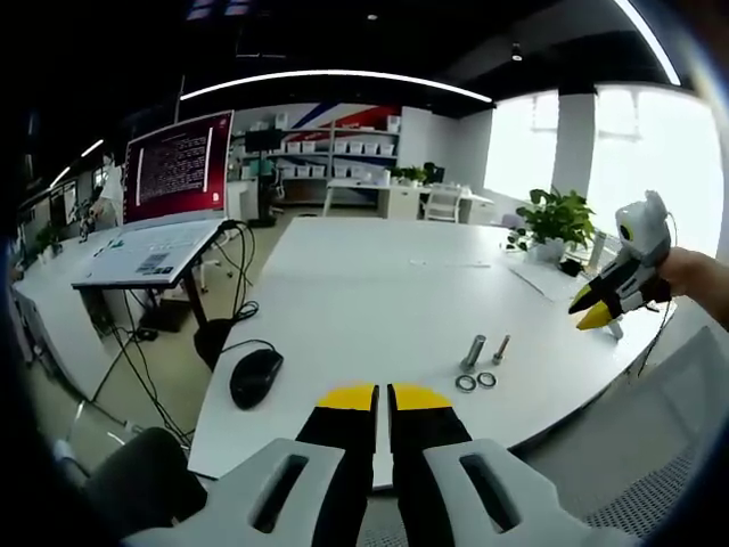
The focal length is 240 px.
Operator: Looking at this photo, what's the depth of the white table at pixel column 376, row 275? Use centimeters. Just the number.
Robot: 66.0
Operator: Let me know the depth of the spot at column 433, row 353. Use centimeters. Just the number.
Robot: 40.1
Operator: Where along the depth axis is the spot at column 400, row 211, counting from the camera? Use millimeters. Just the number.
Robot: 3028
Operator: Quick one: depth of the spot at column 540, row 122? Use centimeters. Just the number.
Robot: 228.4
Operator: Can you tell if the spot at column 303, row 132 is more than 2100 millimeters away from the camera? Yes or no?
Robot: yes
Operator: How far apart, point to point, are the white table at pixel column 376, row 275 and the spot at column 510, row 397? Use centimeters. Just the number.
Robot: 45.7
